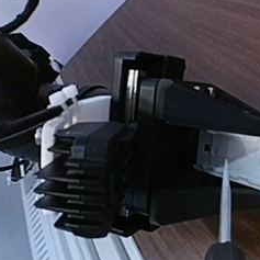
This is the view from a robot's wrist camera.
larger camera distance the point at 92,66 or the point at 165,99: the point at 92,66
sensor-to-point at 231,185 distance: 194 mm
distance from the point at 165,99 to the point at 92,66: 407 mm
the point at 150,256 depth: 286 mm
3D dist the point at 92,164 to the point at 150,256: 193 mm
